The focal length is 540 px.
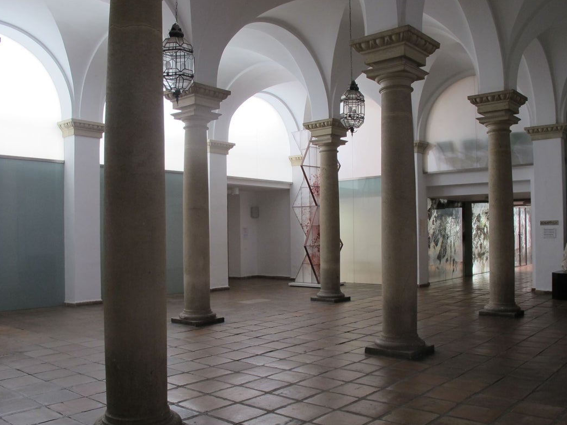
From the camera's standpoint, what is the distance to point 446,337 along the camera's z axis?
8.01 metres

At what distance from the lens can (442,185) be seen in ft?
53.3

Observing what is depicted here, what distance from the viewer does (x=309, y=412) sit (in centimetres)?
478

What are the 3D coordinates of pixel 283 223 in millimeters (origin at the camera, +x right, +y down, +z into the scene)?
(2, 398, 19483)

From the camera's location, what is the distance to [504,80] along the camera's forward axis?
9982mm

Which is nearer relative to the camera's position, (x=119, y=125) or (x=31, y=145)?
(x=119, y=125)

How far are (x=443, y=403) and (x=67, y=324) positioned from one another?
24.6ft

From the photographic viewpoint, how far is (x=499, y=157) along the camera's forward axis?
10.1 m

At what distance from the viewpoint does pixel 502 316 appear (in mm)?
9835

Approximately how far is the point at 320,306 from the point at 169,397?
670 centimetres

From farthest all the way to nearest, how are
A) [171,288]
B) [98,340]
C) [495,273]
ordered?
1. [171,288]
2. [495,273]
3. [98,340]

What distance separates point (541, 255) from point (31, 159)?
12784 millimetres

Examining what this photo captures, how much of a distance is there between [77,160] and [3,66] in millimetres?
2577

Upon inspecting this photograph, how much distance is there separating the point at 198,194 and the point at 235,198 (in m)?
10.3

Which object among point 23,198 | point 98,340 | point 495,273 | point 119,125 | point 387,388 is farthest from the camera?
point 23,198

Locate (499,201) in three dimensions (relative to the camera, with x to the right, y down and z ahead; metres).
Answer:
(4.09, -0.21, 10.08)

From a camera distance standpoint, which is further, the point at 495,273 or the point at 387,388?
the point at 495,273

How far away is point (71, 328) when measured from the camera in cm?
958

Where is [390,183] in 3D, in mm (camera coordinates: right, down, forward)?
(1392, -376, 6953)

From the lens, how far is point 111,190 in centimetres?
403

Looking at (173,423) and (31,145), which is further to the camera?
(31,145)

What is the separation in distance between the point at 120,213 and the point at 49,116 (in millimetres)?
10213

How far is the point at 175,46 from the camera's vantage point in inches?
286
